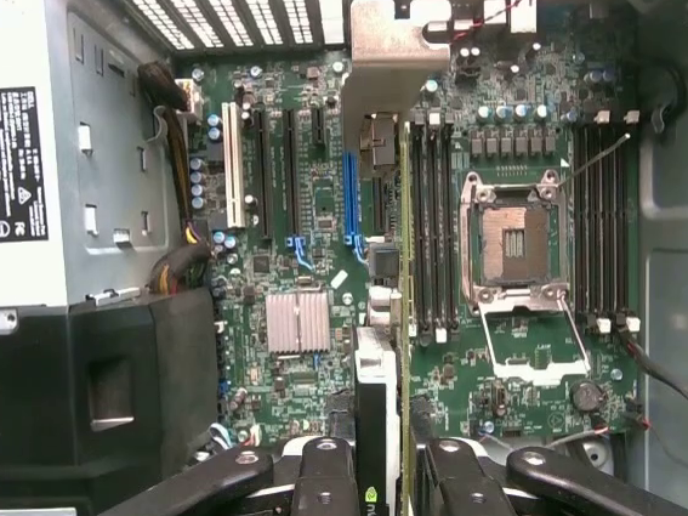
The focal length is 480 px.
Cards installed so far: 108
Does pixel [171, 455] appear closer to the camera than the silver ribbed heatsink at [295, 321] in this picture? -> yes
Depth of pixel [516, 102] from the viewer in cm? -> 33.9 centimeters
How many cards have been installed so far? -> 108 cards
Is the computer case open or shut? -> Open
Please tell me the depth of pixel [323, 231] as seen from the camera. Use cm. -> 34.6 centimeters
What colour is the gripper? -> The gripper is black.
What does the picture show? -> A gripper holds a card edge-on above a green motherboard with a CPU socket, memory slots and a ribbed heatsink.
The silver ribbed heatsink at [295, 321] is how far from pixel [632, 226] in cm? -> 25.3 centimeters
